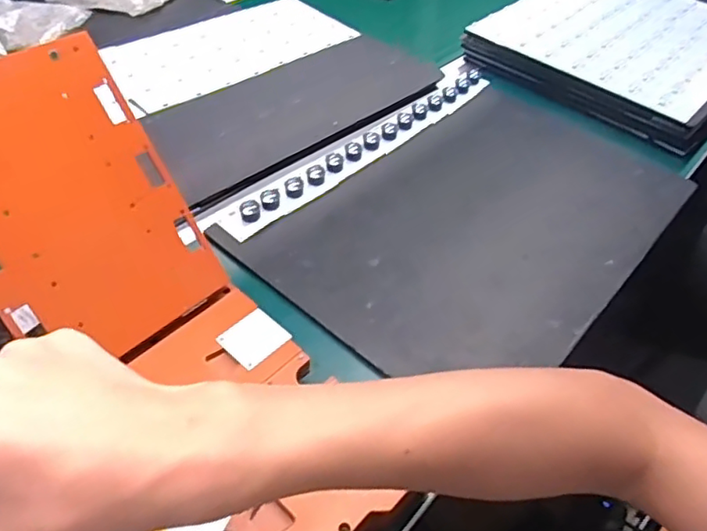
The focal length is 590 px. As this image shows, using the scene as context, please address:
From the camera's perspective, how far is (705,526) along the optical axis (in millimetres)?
281

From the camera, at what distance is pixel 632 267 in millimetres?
610

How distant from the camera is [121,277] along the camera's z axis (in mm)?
479

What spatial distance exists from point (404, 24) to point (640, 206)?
0.69m

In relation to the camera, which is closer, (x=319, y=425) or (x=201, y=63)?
(x=319, y=425)

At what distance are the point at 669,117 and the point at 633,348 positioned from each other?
1.01m

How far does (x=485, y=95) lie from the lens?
832 millimetres

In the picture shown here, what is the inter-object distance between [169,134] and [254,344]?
363mm

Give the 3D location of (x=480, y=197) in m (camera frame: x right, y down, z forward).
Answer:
(0.159, -0.085, 0.725)

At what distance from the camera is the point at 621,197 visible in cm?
69.3

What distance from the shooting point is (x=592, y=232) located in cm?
68.4

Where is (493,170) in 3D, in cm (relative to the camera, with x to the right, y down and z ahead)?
(17.7, -12.0, 73.4)

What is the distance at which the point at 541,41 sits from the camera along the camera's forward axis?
0.85m

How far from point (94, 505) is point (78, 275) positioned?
0.28 m

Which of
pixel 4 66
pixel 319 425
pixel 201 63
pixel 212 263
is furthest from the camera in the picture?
pixel 201 63

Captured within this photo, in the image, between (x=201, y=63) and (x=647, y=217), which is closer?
(x=647, y=217)

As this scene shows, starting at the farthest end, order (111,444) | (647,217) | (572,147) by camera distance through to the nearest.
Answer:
(572,147)
(647,217)
(111,444)

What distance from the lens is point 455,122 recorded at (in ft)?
2.58

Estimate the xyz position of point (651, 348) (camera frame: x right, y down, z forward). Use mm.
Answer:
(798, 220, 1561)

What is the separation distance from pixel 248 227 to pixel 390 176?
19.3 cm

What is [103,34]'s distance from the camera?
88.8 centimetres

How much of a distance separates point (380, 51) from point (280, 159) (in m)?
0.31

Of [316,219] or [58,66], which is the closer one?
[58,66]
